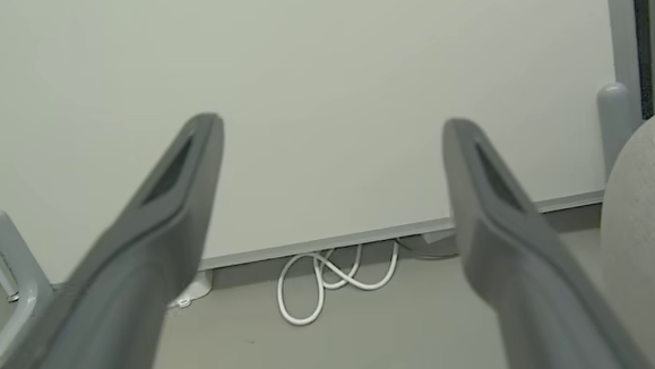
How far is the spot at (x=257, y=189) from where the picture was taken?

85.0 cm

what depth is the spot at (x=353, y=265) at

93.0 cm

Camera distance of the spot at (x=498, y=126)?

74.9 cm

